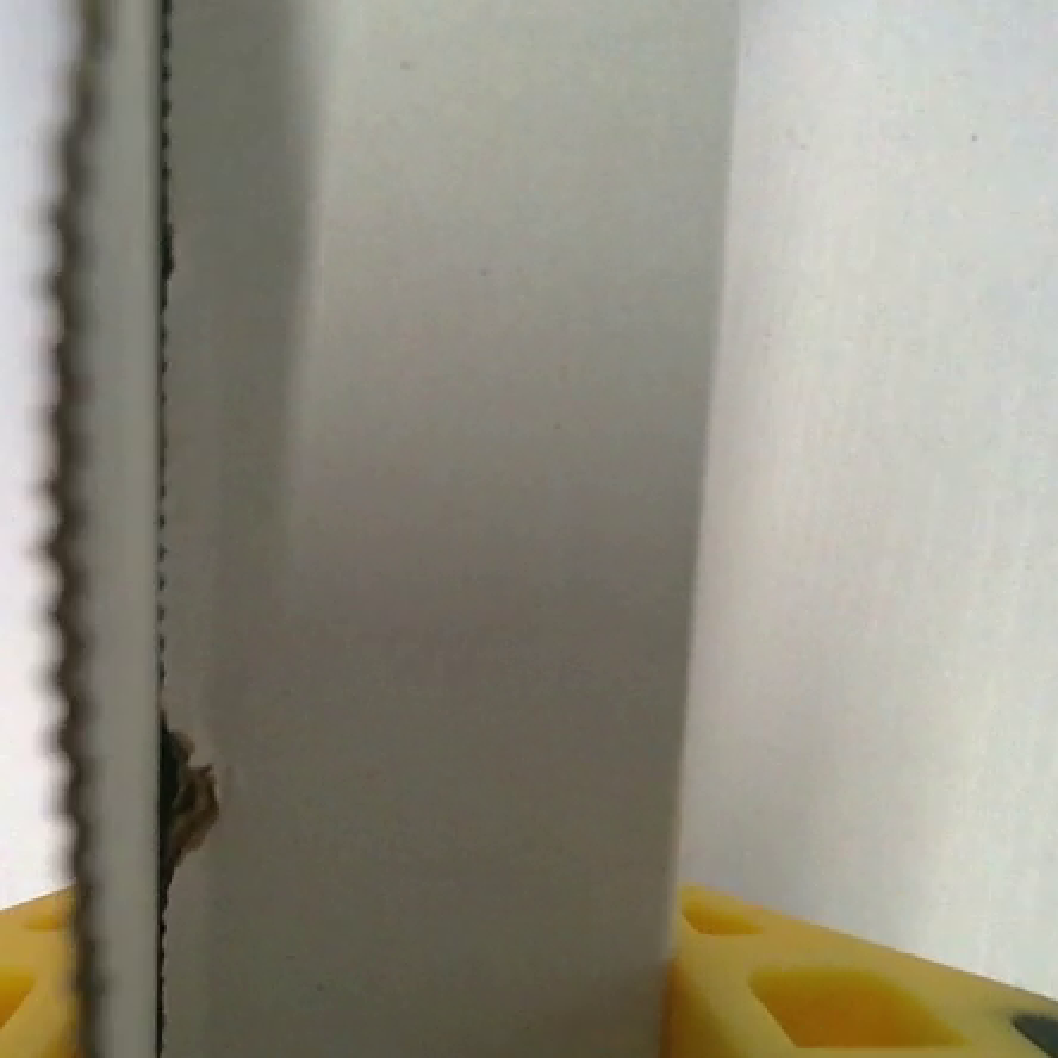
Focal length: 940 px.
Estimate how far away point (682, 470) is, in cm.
7.1
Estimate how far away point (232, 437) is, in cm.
6.9
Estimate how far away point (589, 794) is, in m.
0.073
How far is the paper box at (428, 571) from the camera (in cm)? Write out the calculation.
Physical span ≈ 4.0 cm
Endpoints: (165, 570), (694, 573)
Span in the image = √((694 − 165)² + (573 − 570)²) = 529 px
Depth = focal length × physical span ÷ span in the image = 940 × 4.0 ÷ 529 = 7.1 cm
